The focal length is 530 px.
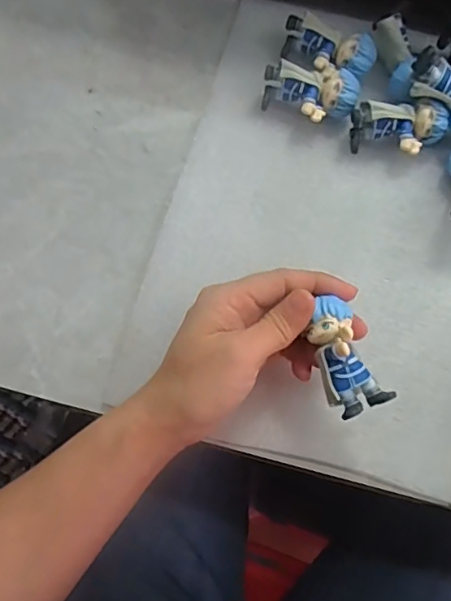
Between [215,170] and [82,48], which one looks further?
[82,48]

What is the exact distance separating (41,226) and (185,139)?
0.11 meters

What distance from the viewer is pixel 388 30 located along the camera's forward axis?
352 mm

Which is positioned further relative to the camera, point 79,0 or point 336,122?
point 79,0

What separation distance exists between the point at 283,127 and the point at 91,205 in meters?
0.14

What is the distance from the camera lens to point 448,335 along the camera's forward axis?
0.32 meters

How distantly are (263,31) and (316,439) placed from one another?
287mm

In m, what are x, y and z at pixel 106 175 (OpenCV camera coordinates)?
(-0.081, -0.085, 0.364)

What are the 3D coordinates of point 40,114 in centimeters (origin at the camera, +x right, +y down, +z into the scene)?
(-13.0, -13.1, 37.7)

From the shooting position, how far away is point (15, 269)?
343 mm

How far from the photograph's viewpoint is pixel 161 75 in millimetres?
386

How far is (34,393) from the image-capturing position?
0.32 metres

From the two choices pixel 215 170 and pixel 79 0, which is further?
pixel 79 0

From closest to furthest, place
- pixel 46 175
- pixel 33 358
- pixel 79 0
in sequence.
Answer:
pixel 33 358 → pixel 46 175 → pixel 79 0

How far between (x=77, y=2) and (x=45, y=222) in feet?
0.60

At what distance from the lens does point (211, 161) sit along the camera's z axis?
35.5 centimetres

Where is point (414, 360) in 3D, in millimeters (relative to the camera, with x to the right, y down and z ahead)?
(114, 36, 318)

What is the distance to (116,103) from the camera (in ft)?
1.25

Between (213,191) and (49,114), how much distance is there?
0.437ft

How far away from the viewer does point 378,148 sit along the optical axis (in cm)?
35.7

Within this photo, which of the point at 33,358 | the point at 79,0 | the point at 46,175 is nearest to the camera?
the point at 33,358

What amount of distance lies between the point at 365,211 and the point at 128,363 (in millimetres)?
179

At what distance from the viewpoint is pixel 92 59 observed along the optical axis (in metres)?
0.39
